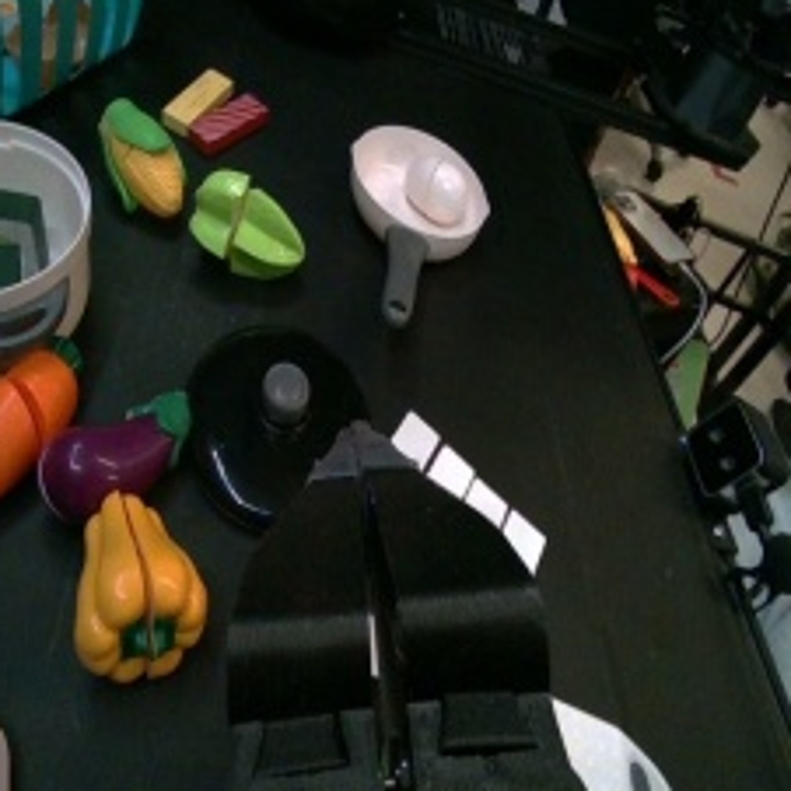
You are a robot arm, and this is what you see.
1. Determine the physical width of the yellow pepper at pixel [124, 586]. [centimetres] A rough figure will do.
5 centimetres
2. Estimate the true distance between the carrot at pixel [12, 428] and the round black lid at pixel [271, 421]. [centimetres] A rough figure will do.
12 centimetres
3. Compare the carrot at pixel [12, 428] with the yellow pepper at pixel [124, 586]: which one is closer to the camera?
the yellow pepper
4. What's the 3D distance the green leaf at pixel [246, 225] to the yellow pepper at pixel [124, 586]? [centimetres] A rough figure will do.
21 centimetres
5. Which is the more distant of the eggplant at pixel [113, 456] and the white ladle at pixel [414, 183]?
the white ladle
